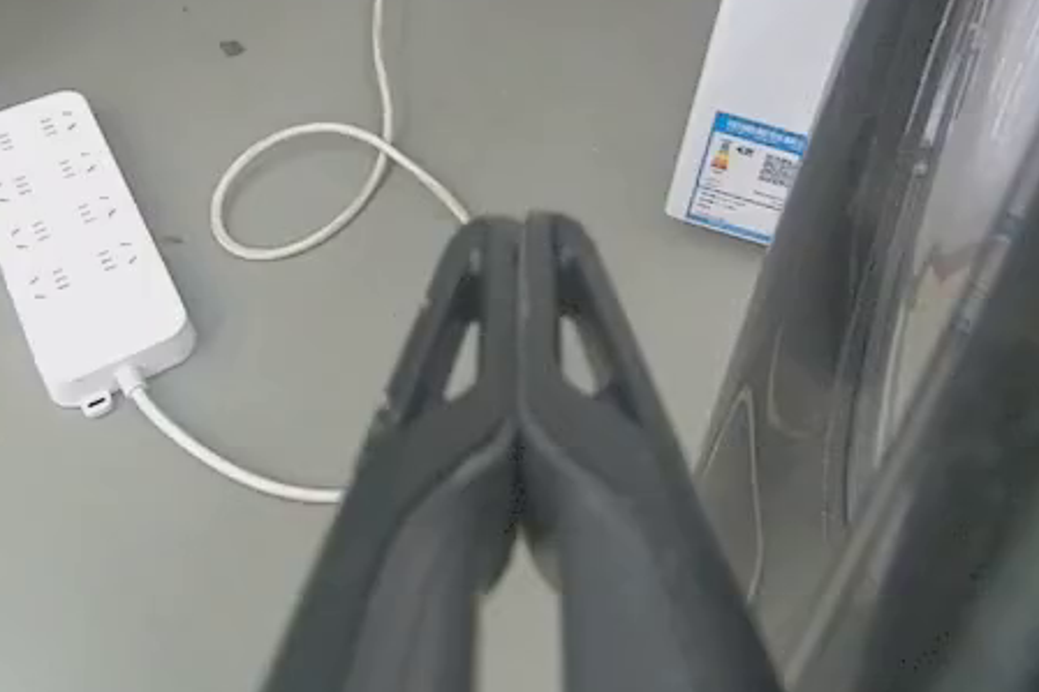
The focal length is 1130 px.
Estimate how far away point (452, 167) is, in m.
0.836
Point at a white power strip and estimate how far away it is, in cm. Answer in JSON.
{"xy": [96, 302], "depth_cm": 71.7}
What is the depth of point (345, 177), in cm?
82.6
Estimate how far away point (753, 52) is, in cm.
64.0
